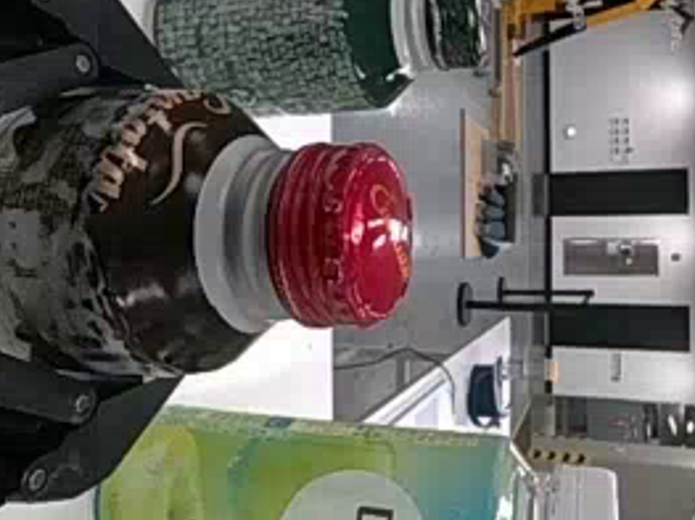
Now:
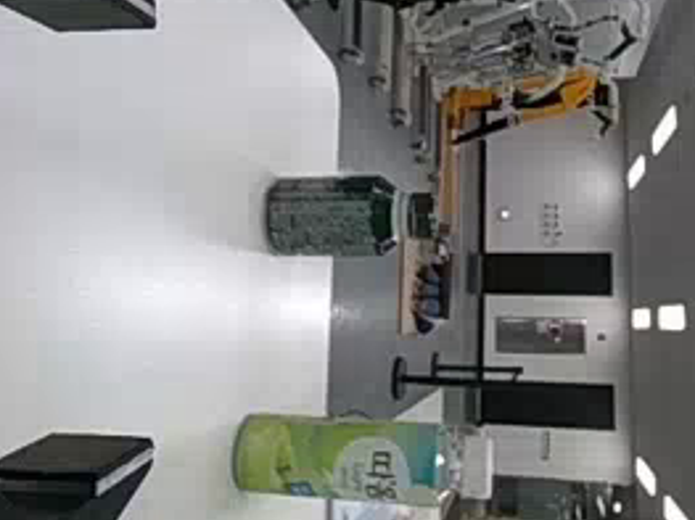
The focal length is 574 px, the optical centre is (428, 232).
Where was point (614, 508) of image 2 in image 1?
[687, 427]
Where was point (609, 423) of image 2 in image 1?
[684, 345]
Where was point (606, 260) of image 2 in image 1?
[682, 175]
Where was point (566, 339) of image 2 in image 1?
[638, 260]
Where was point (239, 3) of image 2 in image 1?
out of view
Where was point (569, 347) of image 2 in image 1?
[641, 268]
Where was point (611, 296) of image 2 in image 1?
[687, 214]
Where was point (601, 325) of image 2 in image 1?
[675, 245]
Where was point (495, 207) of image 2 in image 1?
[561, 125]
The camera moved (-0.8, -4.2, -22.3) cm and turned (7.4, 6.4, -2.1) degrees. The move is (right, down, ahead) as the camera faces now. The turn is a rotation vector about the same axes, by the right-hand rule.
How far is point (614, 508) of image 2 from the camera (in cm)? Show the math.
In image 1: (687, 427)
Lens distortion: small
Without the rotation = (687, 427) rotated by (-7.4, -6.4, 2.1) degrees = (616, 512)
Disparity in y = 512 - 508 = 4 px, too small to triangulate
Depth ≈ 977.4 cm
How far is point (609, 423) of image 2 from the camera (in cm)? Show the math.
In image 1: (684, 345)
Lens distortion: small
Without the rotation = (684, 345) rotated by (-7.4, -6.4, 2.1) degrees = (612, 426)
Disparity in x = 612 - 609 = 3 px, too small to triangulate
Depth ≈ 993.6 cm
